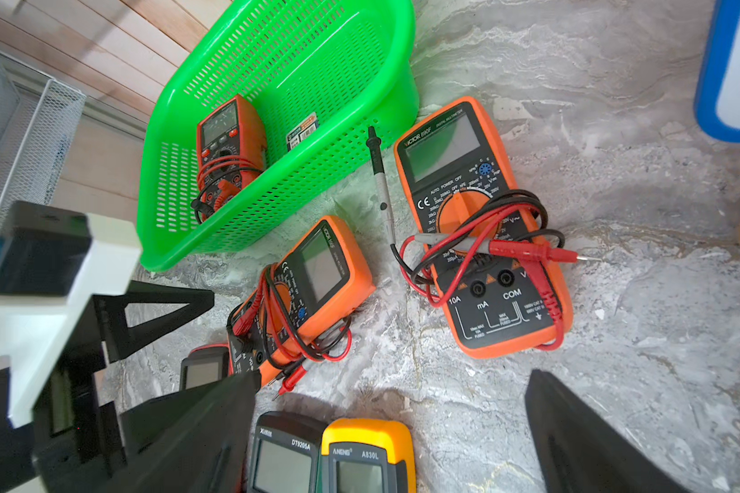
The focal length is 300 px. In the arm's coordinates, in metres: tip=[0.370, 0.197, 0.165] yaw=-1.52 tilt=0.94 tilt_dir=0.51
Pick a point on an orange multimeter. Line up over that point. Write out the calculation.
Orange multimeter: pixel (450, 155)
Spot straight below the gripper: (503, 360)
Gap right in the picture ≈ -0.014 m
Gap up in the picture ≈ 0.138 m
Picture right, in the arm's axes = (cos(yaw), sin(yaw)) = (cos(-1.52), sin(-1.52)) = (0.051, -0.999)
Picture up, in the arm's axes = (-sin(yaw), cos(yaw)) = (0.999, 0.051)
Move = gap right · picture right + gap up · picture up = -0.014 · (0.051, -0.999) + 0.138 · (0.999, 0.051) = (0.137, 0.021) m
Target = tip + move = (0.370, 0.197) + (0.137, 0.021) = (0.507, 0.218) m
Length of the move = √(0.137² + 0.021²) = 0.139 m
Already lined up (within 0.02 m)? 0.139 ≥ 0.02, so no
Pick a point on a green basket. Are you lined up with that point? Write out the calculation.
Green basket: pixel (309, 46)
Spot straight below the gripper: (503, 360)
Gap right in the picture ≈ -0.203 m
Gap up in the picture ≈ 0.354 m
Picture right, in the arm's axes = (cos(yaw), sin(yaw)) = (cos(-1.52), sin(-1.52)) = (0.051, -0.999)
Picture up, in the arm's axes = (-sin(yaw), cos(yaw)) = (0.999, 0.051)
Move = gap right · picture right + gap up · picture up = -0.203 · (0.051, -0.999) + 0.354 · (0.999, 0.051) = (0.343, 0.221) m
Target = tip + move = (0.370, 0.197) + (0.343, 0.221) = (0.713, 0.418) m
Length of the move = √(0.343² + 0.221²) = 0.408 m
Lined up (within 0.02 m)? 0.408 ≥ 0.02, so no
